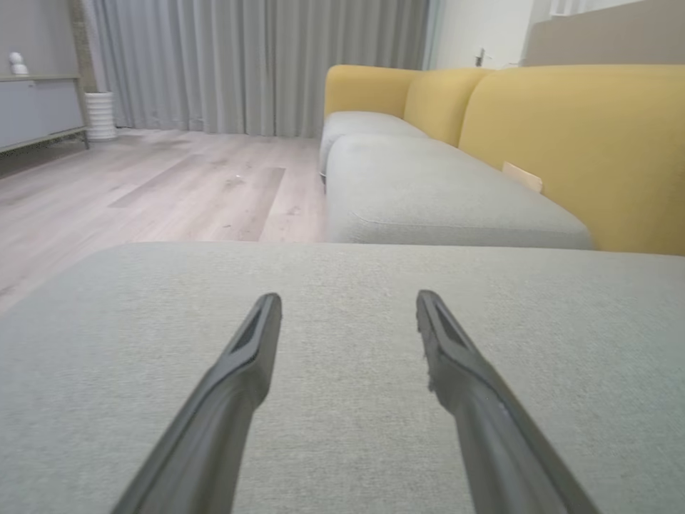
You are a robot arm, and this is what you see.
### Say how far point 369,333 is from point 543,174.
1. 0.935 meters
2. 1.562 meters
1

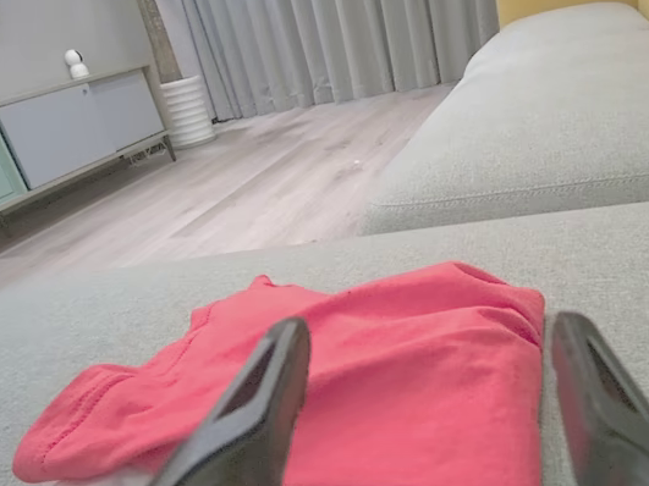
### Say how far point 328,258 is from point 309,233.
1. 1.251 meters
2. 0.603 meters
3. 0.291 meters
1

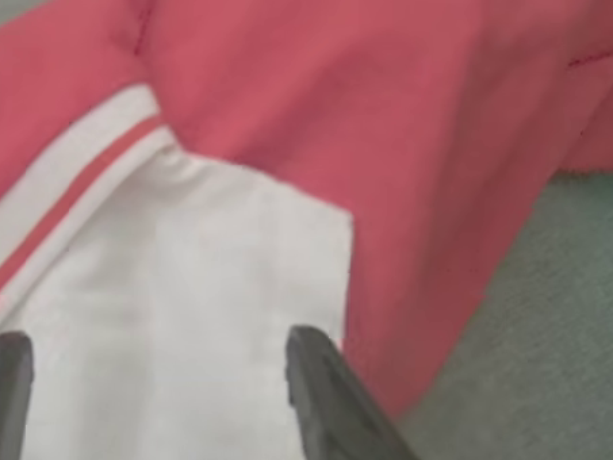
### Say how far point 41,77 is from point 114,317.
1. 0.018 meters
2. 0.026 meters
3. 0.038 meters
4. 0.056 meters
4

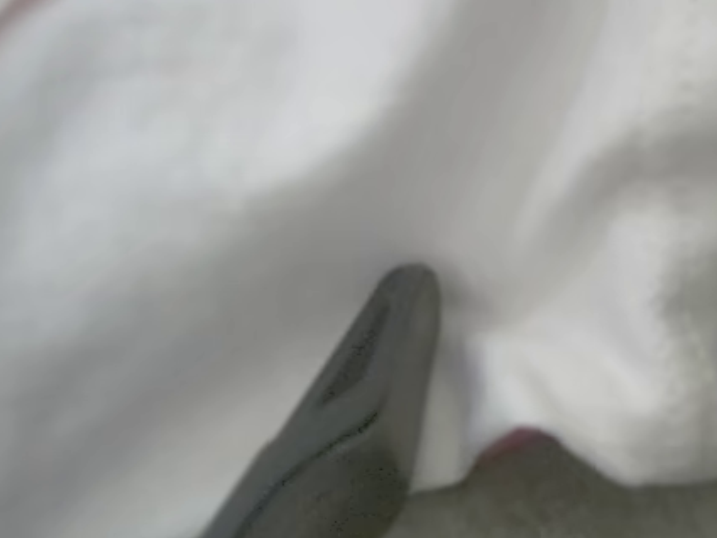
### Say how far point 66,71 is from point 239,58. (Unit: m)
0.019 meters

